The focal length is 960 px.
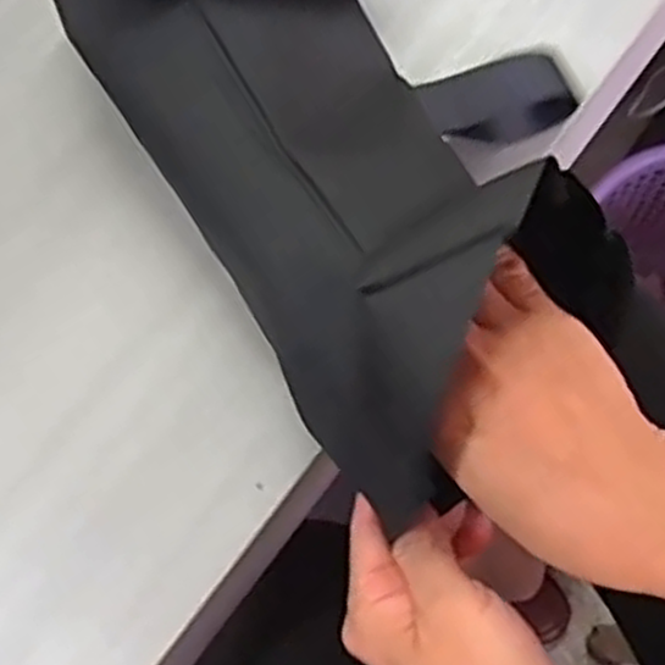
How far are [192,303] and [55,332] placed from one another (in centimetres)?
6.2

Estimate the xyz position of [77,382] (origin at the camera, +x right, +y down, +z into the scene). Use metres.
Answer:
(-0.111, 0.022, 0.422)

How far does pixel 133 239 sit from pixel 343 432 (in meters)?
0.14

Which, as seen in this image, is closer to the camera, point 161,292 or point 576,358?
point 576,358

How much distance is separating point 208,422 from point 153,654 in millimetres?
99

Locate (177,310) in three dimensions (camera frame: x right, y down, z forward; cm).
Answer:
(-6.8, -0.9, 42.6)

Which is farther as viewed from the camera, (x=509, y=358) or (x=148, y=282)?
(x=148, y=282)

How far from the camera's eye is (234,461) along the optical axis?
412 millimetres

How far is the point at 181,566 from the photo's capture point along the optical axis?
40.1 centimetres

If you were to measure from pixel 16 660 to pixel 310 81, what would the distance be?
26.0cm

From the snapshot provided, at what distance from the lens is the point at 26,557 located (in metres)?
0.40

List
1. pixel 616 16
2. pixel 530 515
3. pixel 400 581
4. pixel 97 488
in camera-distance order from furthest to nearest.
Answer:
1. pixel 616 16
2. pixel 97 488
3. pixel 400 581
4. pixel 530 515

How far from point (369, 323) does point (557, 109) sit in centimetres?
16.0

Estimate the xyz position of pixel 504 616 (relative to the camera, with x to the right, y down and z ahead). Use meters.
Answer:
(0.064, 0.105, 0.349)

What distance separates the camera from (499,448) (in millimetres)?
331

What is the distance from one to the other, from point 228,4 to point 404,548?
0.725ft

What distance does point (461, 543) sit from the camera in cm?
41.6

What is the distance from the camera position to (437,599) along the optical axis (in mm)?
354

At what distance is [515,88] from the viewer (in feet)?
1.40

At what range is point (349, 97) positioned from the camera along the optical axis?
0.39m

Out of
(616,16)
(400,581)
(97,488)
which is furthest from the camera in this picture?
(616,16)

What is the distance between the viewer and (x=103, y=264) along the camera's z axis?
43.3cm

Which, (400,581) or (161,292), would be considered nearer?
(400,581)
